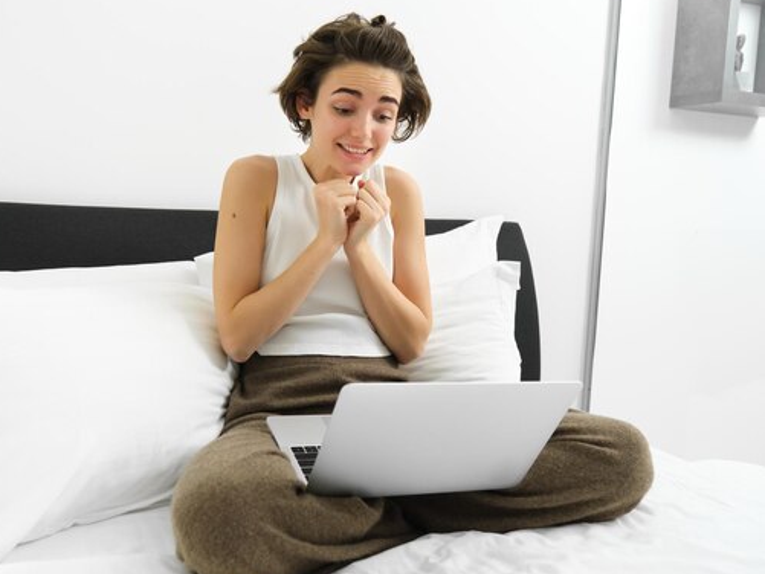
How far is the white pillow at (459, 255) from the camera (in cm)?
171.2
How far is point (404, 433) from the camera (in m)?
0.95
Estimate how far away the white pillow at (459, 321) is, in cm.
151.4
